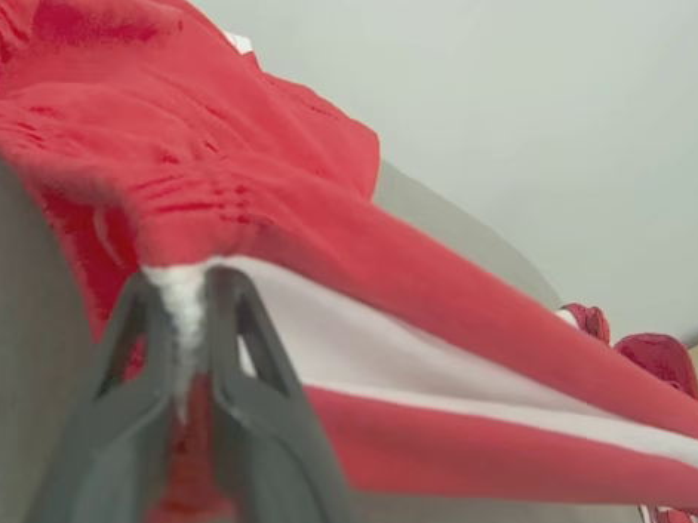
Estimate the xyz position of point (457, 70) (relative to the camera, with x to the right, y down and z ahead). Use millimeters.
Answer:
(105, -193, 766)

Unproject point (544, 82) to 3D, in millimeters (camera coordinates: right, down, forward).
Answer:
(200, -190, 826)

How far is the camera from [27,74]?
0.17 meters

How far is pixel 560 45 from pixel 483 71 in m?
0.08

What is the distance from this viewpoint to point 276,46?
65.4 cm

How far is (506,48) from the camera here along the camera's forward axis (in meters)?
0.77

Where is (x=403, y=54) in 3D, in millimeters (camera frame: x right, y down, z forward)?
(50, -200, 720)

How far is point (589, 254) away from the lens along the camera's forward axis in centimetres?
113.9

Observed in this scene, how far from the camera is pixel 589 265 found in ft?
3.83

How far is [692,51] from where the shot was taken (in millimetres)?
877

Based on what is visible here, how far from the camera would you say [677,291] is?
4.228 ft

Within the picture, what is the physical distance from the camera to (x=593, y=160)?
96.3 cm

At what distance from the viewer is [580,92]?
862mm
